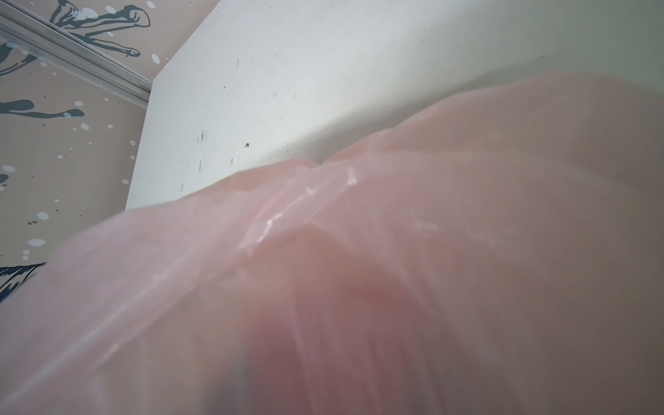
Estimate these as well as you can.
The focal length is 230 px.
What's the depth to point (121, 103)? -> ~0.47 metres
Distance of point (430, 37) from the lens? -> ~0.13 metres
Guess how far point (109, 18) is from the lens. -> ~0.38 metres
